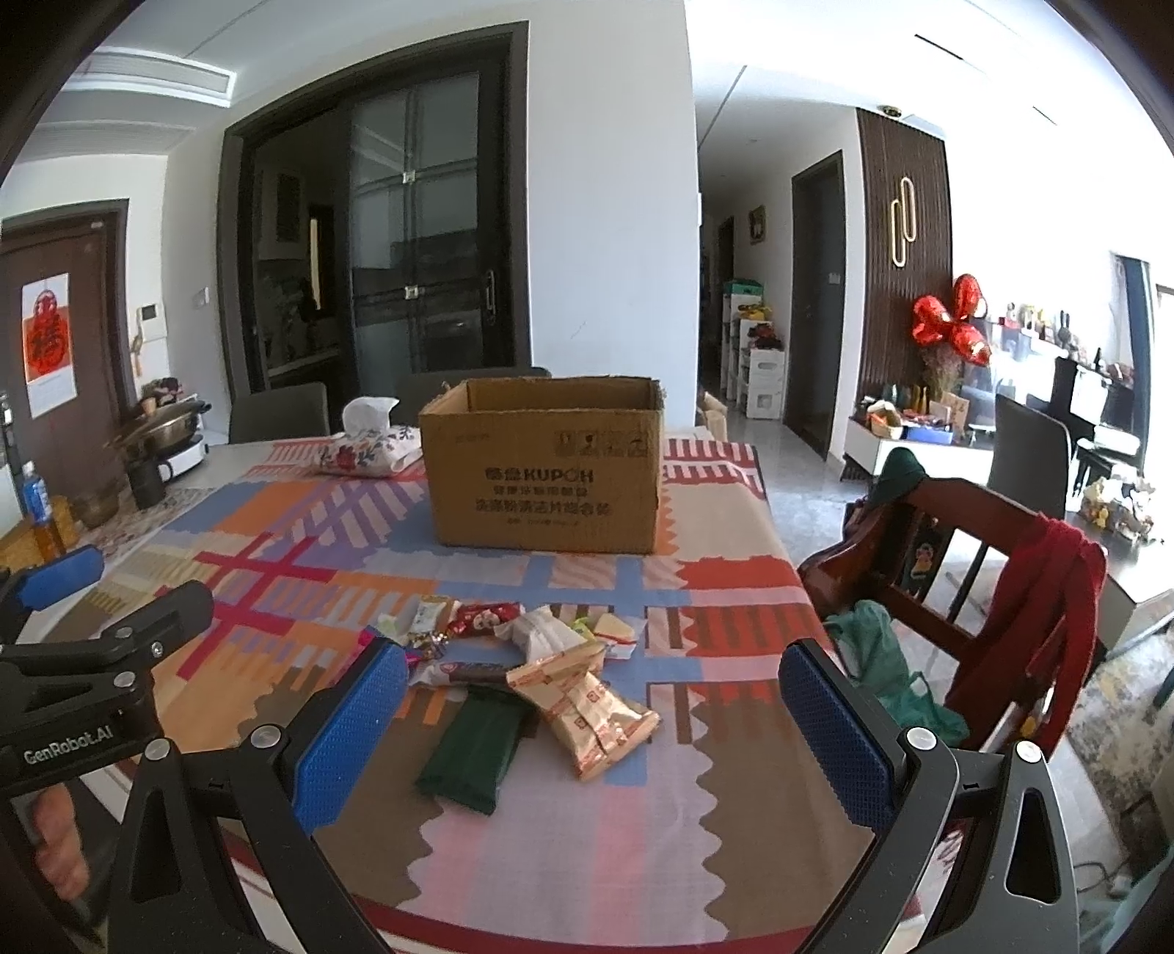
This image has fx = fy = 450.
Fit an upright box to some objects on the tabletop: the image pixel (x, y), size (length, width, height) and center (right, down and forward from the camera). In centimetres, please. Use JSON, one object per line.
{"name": "orange snack packet", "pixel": [599, 727], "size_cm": [7.4, 6.3, 4.1], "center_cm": [-0.1, 14.0, 25.5]}

